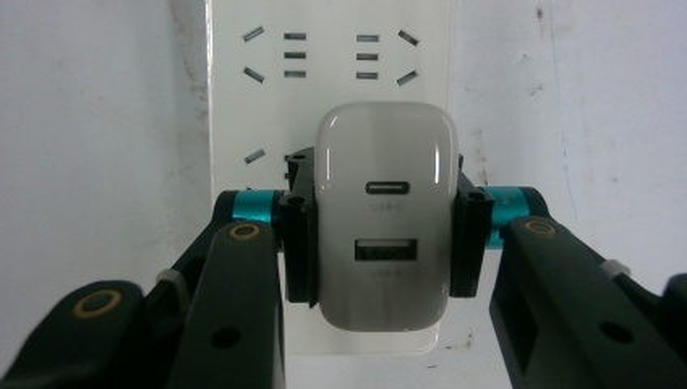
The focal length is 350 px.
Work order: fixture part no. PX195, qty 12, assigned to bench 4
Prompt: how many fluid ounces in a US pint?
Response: 16 fluid ounces

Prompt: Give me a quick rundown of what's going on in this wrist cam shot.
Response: A black two-finger gripper with teal accents is holding a white charger that has a USB-C and a USB-A port. Behind it is a white power strip with several outlet slots, lying on a pale, scuffed surface.

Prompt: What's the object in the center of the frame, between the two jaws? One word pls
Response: Charger

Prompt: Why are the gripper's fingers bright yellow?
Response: They aren't yellow, the fingers are black with some teal parts.

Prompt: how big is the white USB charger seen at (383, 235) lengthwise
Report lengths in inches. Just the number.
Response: 1.8

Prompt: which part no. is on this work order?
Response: PX195

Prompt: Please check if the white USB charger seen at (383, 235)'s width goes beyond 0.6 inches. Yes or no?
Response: yes

